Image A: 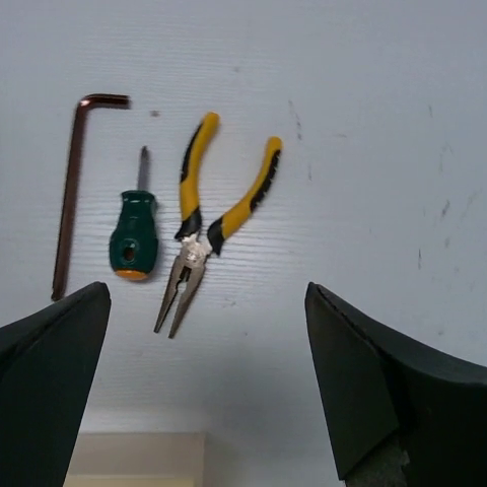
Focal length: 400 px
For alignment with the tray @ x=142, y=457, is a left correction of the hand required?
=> Yes
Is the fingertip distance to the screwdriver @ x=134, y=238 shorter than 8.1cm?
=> No
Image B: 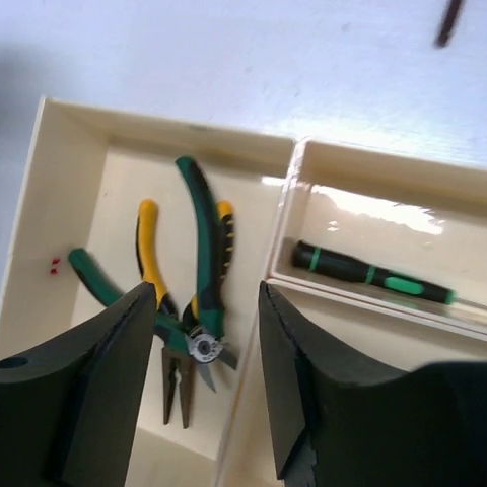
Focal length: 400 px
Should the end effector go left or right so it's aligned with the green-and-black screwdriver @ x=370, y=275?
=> right
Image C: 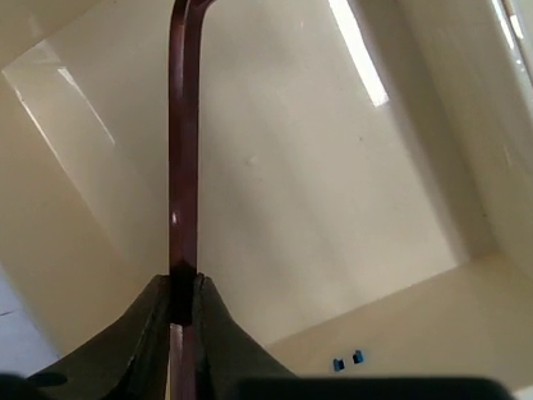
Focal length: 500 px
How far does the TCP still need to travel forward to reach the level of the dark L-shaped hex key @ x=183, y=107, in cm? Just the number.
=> 2.1
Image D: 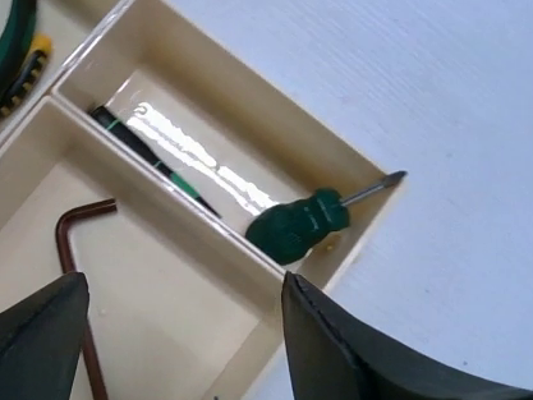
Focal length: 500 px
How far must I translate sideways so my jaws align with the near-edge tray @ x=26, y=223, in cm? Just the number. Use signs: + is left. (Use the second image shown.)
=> 12.4
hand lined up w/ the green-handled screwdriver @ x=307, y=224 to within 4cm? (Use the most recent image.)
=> No
